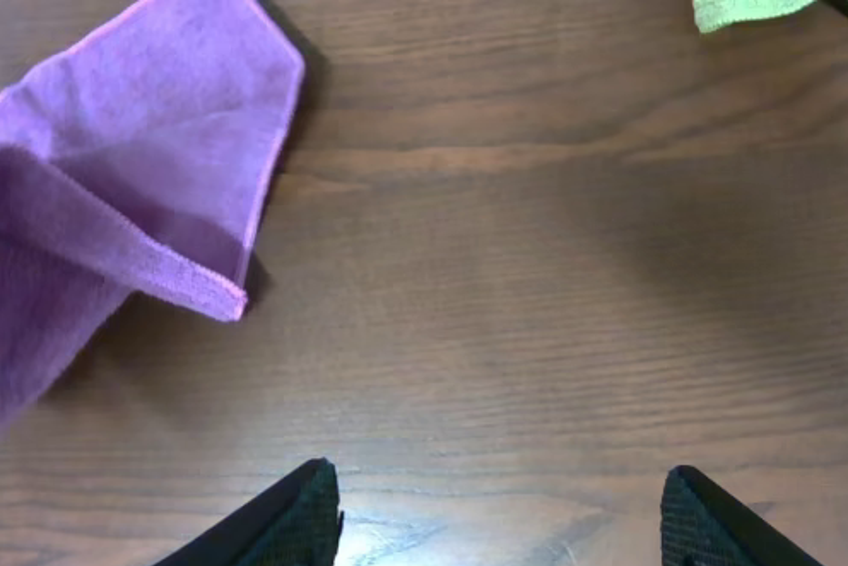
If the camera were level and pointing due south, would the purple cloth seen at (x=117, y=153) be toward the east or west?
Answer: east
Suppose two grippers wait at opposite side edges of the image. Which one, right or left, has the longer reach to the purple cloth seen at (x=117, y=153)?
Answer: right
